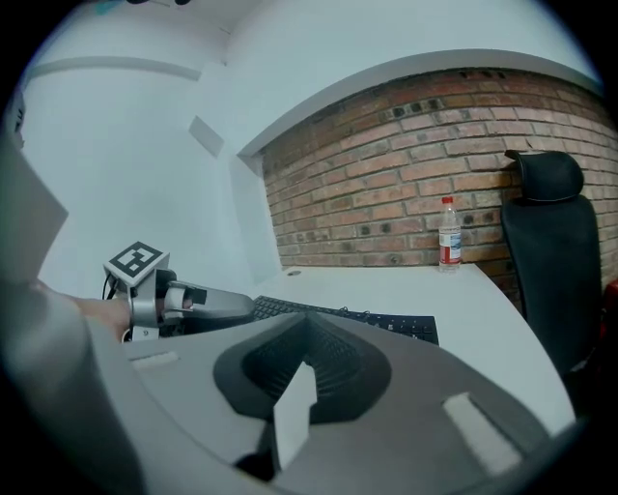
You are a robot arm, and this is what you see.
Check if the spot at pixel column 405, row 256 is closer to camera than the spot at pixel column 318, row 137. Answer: Yes.
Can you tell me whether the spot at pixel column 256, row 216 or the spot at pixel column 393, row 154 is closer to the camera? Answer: spot at pixel column 393, row 154
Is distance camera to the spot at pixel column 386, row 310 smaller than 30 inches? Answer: Yes.
